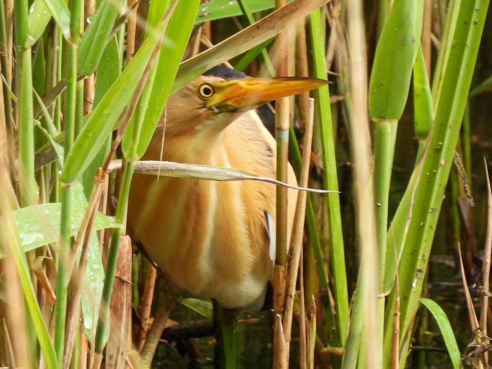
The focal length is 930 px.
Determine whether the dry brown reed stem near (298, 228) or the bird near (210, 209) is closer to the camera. The dry brown reed stem
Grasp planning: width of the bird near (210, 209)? 0.09m
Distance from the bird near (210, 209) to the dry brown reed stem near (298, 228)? 0.11m
